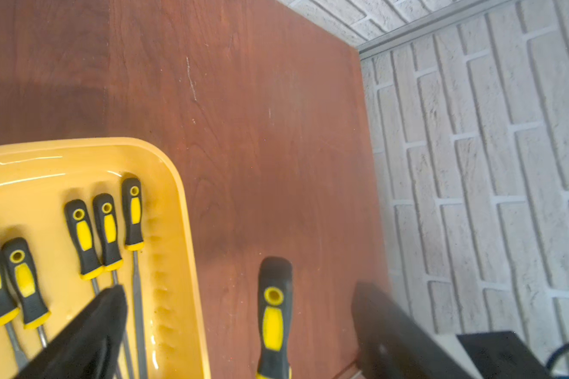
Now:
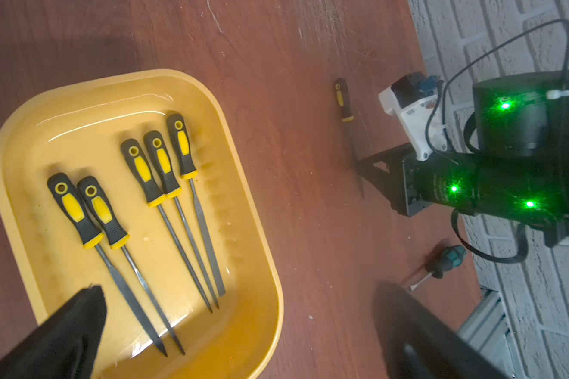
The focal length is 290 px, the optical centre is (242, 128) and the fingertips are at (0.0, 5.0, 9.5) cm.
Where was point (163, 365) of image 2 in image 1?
out of view
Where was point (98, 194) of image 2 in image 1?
[25, 261]
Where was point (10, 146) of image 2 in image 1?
out of view
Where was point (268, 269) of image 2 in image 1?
[199, 359]
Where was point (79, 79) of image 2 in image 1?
[35, 132]
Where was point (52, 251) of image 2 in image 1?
out of view
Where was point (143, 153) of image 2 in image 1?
[88, 218]
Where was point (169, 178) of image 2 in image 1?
[112, 248]
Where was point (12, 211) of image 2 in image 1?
out of view
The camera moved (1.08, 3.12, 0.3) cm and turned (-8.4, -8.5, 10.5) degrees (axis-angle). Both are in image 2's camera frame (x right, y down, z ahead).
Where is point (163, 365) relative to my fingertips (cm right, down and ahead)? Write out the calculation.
Match in image 1: out of view, so can't triangulate
Depth by eye ~ 24.8 cm
Right of the camera ~ -6.8 cm
Down from the camera ~ 19.1 cm
From the fingertips = (right, down, depth) - fingertips = (-6.8, 19.1, 24.8) - (0.0, 5.0, 9.5) = (-6.8, 14.1, 15.3) cm
Is that point where the fingertips would close? no
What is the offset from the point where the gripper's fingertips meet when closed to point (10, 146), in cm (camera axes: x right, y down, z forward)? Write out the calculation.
Match in image 1: out of view, so can't triangulate
Depth by eye ~ 18.8 cm
Right of the camera = (x - centre x) * depth / focal length = (10 - 242) * 18.8 / 290 = -15.0 cm
Down from the camera = (y - centre y) * depth / focal length = (146 - 128) * 18.8 / 290 = 1.2 cm
From the fingertips = (right, down, depth) - fingertips = (-15.0, 1.2, 18.8) - (0.0, 5.0, 9.5) = (-15.0, -3.8, 9.3) cm
Is that point where the fingertips would close? no
